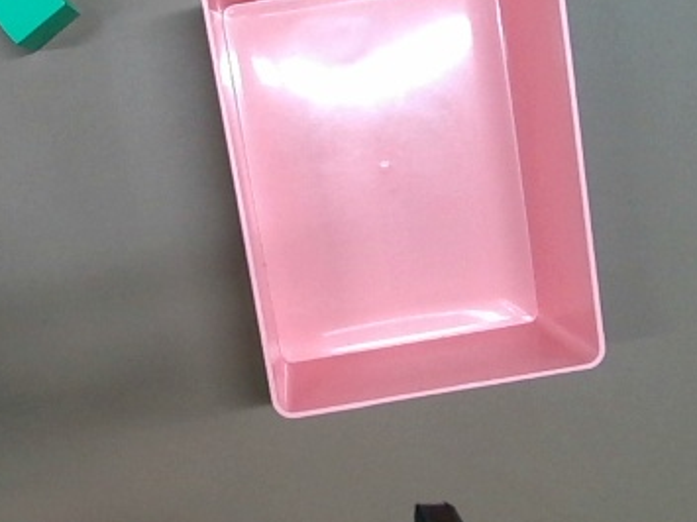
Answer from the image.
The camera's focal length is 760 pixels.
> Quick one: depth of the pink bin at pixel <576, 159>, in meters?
approximately 0.566 meters
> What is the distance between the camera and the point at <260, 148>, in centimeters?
approximately 61.4 centimeters
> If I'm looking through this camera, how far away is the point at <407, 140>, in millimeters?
approximately 628 millimeters
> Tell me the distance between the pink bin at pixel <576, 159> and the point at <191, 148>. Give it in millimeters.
approximately 292 millimeters
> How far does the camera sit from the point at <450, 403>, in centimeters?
approximately 67.0 centimeters
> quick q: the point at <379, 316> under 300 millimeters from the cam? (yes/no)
no
